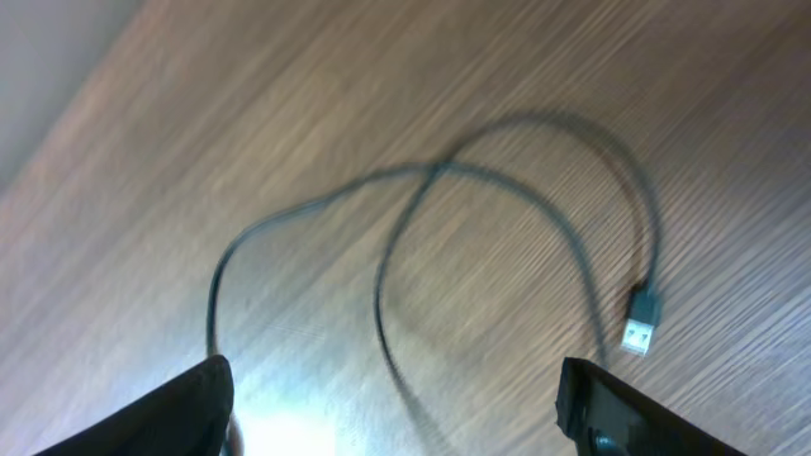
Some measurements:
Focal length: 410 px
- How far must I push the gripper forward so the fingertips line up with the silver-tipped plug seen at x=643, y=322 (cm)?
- About 10.0 cm, forward only.
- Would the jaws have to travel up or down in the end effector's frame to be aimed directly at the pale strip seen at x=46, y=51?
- It's up in the gripper's frame.
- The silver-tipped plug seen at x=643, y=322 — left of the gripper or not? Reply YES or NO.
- NO
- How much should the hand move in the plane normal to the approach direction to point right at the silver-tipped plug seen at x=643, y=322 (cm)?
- Shift 12.4 cm right and 6.1 cm down.
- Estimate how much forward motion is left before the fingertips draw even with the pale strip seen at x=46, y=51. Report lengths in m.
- 0.254 m in the pointing direction.
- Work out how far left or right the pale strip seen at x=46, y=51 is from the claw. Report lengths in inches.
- Maybe 10.4 in left.
